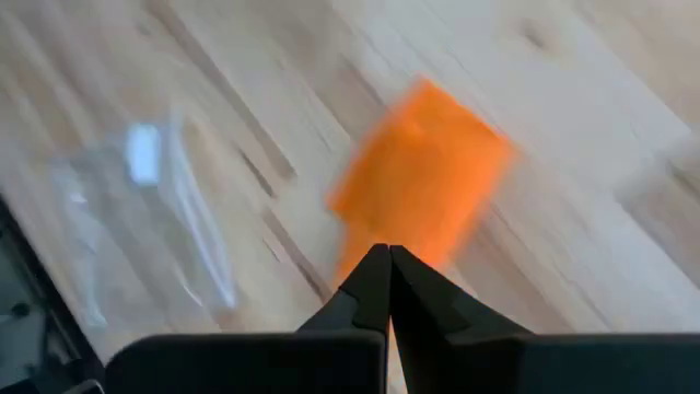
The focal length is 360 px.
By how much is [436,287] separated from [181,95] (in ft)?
0.86

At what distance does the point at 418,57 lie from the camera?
0.20m

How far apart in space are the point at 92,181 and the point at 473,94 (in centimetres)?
32.1

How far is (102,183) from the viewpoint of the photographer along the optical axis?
0.999 ft

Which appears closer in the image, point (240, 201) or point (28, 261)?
point (240, 201)

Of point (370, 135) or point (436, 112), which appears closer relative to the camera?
point (436, 112)

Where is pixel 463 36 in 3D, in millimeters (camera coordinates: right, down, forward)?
(60, -89, 194)

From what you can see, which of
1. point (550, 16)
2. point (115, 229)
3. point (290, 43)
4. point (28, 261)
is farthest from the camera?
point (28, 261)

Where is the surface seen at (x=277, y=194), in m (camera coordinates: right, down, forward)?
(-0.053, -0.003, 0.243)

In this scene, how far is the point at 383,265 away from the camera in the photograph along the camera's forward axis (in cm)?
8.9

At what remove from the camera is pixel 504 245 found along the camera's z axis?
0.20m

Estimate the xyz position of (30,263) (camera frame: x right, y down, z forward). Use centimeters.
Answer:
(-32.6, 6.5, 35.1)

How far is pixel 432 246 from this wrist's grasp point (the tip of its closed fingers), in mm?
87

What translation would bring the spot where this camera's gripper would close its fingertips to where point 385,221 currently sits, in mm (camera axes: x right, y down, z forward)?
(7, -6, 88)

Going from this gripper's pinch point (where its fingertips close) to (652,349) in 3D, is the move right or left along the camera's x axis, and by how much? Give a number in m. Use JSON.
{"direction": "right", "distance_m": 0.019}

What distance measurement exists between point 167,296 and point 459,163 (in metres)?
0.25

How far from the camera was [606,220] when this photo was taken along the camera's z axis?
0.18 metres

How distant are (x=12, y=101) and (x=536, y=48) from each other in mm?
455

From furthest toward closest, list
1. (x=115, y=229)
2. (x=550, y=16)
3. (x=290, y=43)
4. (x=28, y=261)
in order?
1. (x=28, y=261)
2. (x=115, y=229)
3. (x=290, y=43)
4. (x=550, y=16)

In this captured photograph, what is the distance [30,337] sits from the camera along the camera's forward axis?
33.8 cm

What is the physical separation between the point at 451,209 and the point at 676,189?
0.343 ft

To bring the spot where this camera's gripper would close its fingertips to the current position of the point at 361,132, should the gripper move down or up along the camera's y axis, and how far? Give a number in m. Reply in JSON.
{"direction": "up", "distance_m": 0.059}

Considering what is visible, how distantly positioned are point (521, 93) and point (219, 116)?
0.20 metres

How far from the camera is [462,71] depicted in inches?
7.69

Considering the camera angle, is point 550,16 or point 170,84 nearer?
point 550,16

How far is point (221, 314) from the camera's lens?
10.60 inches

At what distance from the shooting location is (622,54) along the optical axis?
0.555 feet
